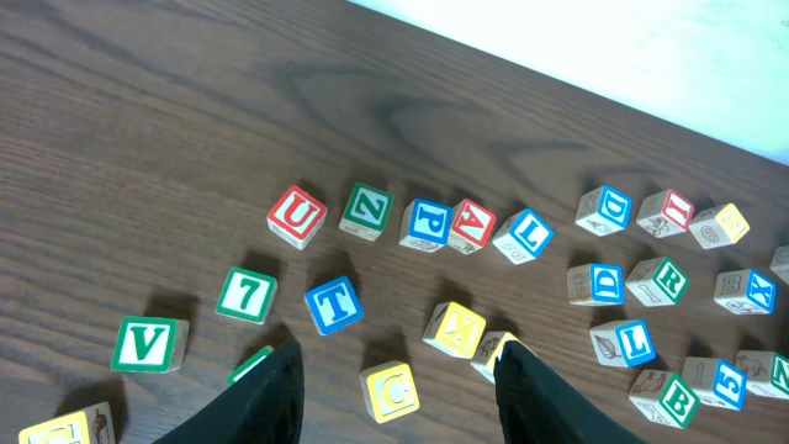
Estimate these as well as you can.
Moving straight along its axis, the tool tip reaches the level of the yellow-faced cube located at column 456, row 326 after 0.148 meters.
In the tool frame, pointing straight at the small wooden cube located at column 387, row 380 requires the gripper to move down.
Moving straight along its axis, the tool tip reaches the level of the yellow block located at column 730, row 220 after 0.264 meters.
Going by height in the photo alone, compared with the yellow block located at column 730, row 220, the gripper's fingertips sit lower.
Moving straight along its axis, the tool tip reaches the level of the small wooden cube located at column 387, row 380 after 0.116 meters.
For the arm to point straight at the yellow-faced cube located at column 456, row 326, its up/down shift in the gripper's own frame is 0.115 meters down.
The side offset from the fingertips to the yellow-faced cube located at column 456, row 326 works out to 0.042 meters right.
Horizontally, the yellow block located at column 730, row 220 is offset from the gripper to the right.
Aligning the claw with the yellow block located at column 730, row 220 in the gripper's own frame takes 0.312 meters right and 0.089 meters down.
